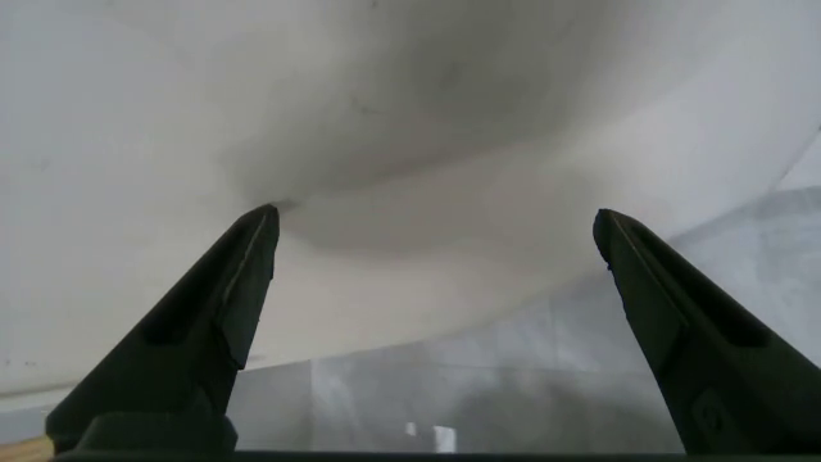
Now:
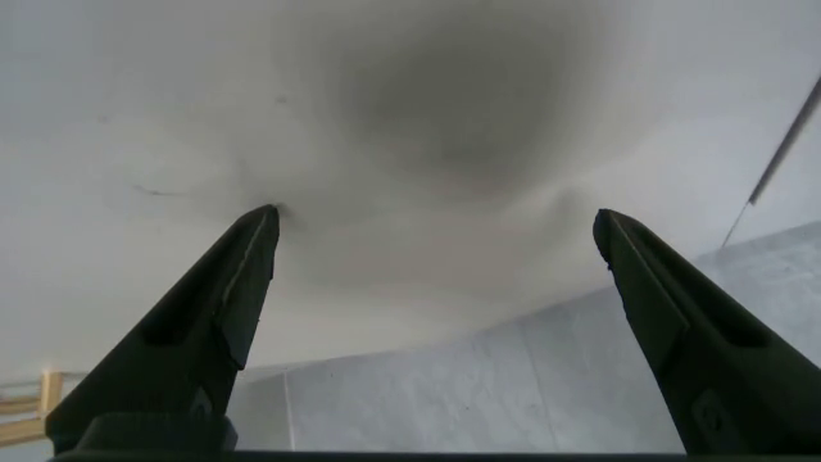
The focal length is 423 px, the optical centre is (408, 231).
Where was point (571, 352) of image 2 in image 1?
[590, 272]
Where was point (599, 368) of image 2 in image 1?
[614, 290]
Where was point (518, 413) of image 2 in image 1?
[527, 319]
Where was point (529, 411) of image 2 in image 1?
[537, 318]
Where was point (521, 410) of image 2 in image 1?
[530, 316]
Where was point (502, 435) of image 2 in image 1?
[507, 336]
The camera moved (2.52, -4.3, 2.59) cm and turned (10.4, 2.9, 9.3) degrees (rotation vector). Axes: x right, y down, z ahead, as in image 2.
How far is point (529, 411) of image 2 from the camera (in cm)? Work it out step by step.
In image 1: (537, 318)
Lens distortion: small
Corrected for the turn = (537, 318) rotated by (-10.4, -2.9, -9.3) degrees = (539, 378)
Shift in y = 378 - 411 = -33 px
Pixels from centre = 378 - 231 = 147 px
Depth = (focal length * move down - pixels from centre * move ahead) / shift = (423 * (-4.3) - 147 * 2.59) / (-33) = (-1818.9 - 380.73) / (-33) = -2199.63 / (-33) = 66.7 cm
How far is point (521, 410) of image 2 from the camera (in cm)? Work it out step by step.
In image 1: (530, 316)
Lens distortion: small
Corrected for the turn = (530, 316) rotated by (-10.4, -2.9, -9.3) degrees = (532, 377)
Shift in y = 377 - 410 = -33 px
Pixels from centre = 377 - 231 = 146 px
Depth = (focal length * move down - pixels from centre * move ahead) / shift = (423 * (-4.3) - 146 * 2.59) / (-33) = (-1818.9 - 378.14) / (-33) = -2197.04 / (-33) = 66.6 cm
